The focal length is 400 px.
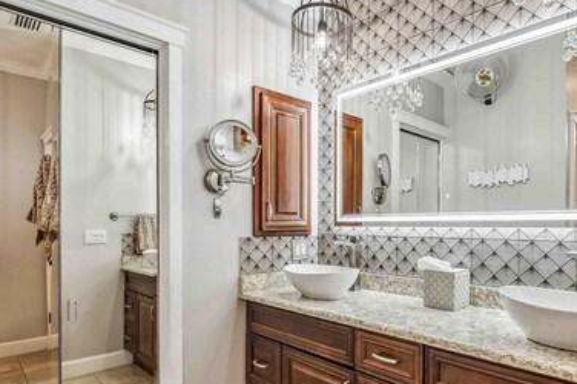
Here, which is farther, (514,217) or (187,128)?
(187,128)

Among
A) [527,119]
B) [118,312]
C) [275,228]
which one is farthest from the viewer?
[275,228]

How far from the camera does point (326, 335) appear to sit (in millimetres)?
1723

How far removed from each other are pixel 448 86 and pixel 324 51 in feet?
2.16

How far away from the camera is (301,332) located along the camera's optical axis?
1855 mm

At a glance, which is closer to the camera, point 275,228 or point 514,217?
point 514,217

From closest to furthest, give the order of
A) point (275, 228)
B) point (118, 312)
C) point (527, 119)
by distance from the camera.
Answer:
point (527, 119)
point (118, 312)
point (275, 228)

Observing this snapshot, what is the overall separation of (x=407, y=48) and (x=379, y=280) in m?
1.30

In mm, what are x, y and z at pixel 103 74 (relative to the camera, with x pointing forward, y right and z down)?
(1976, -815, -522)

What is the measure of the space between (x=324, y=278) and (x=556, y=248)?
1.03 metres

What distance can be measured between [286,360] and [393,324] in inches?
27.9

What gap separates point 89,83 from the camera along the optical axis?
75.9 inches

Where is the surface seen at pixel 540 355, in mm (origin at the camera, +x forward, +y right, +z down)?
(1053, 744, 481)

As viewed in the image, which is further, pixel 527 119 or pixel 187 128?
pixel 187 128

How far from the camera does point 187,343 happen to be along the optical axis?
2.05 metres

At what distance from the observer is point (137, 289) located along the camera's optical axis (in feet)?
6.60

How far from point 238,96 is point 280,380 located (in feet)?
5.05

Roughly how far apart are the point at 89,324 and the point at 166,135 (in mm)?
930

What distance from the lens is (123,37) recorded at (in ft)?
6.55

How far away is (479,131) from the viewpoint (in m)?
1.84

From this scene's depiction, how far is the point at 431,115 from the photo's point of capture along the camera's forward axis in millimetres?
2066

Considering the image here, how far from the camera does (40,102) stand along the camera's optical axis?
1821 millimetres

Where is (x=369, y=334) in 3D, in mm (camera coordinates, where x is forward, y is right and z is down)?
(1536, 331, 573)
